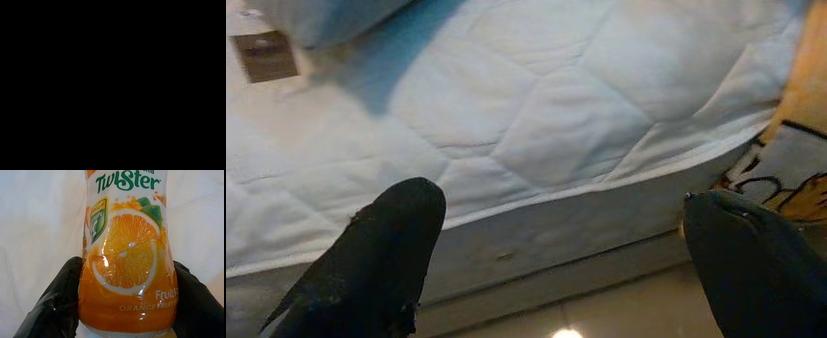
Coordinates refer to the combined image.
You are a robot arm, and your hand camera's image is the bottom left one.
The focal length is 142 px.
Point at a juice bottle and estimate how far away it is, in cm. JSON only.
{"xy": [127, 257], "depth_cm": 6.2}
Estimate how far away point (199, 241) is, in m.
0.109
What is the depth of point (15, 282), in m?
0.113
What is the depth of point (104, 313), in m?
0.060
